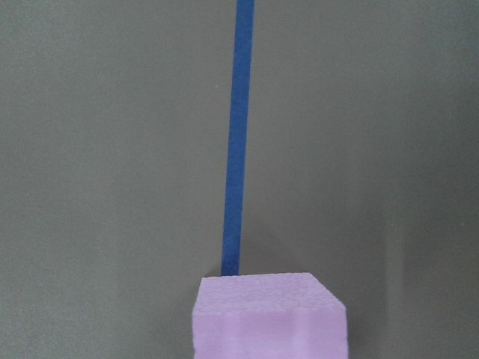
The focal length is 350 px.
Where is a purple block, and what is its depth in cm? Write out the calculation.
Position in the image: (283, 315)
Endpoints: (193, 315), (345, 315)
Apparent size = 345 - 193 = 152 px
Actual size ≈ 5.9 cm
Depth = focal length × actual size / apparent size = 350 × 5.9 / 152 = 13.6 cm
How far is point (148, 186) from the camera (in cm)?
19.6
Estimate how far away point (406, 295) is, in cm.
20.1
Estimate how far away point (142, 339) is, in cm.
19.5
